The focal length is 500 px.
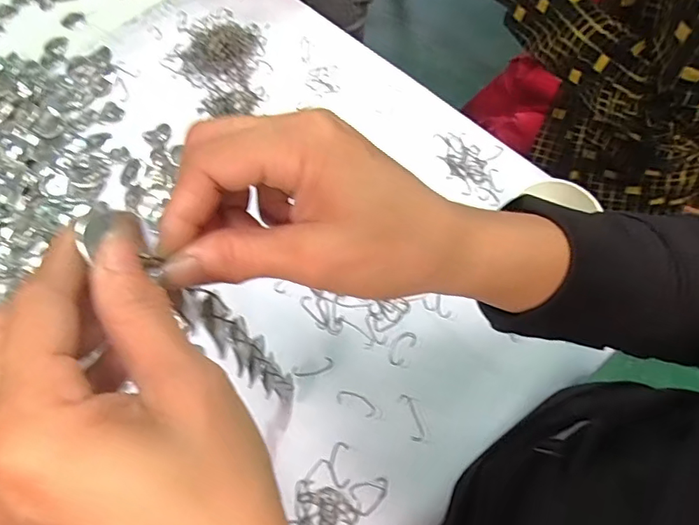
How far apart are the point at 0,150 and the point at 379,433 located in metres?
0.541

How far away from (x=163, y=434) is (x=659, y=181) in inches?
27.02

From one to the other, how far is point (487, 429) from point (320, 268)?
36.0cm

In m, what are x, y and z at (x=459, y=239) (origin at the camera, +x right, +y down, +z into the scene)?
(0.041, -0.008, 0.183)

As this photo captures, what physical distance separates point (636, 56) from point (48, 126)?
0.704 meters

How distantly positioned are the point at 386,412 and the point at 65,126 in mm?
552

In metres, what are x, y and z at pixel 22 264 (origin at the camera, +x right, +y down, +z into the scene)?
(-0.354, 0.002, 0.537)

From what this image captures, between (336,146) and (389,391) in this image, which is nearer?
(336,146)

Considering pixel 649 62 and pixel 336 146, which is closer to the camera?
pixel 336 146

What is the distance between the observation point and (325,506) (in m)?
0.449

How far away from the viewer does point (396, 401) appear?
19.24 inches

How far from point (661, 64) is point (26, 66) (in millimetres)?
781

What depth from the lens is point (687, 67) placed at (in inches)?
17.05

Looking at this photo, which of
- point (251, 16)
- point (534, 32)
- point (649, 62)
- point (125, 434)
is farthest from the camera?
point (251, 16)

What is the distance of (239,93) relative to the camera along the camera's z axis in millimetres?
670

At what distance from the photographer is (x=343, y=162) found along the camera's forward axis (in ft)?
0.551

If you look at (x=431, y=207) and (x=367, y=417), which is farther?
(x=367, y=417)

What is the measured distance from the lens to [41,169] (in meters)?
0.608

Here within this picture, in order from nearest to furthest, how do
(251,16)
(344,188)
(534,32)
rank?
(344,188) < (534,32) < (251,16)

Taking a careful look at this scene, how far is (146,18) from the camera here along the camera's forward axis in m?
0.746

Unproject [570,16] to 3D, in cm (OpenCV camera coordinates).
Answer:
(23.3, -26.0, 52.5)

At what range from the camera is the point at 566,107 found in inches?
26.59

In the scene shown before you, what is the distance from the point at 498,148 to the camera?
62.0cm
